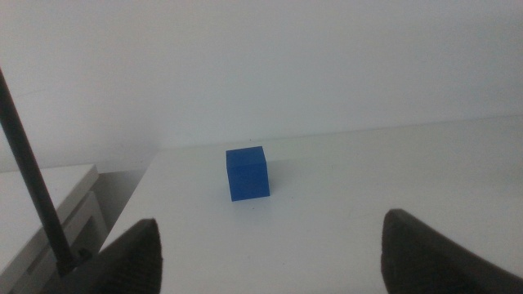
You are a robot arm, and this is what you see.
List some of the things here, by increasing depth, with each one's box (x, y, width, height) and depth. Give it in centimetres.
black pole: [0, 69, 76, 207], 39.8 cm
white drawer cabinet: [0, 165, 108, 129], 43.9 cm
blue cube: [226, 146, 44, 56], 46.7 cm

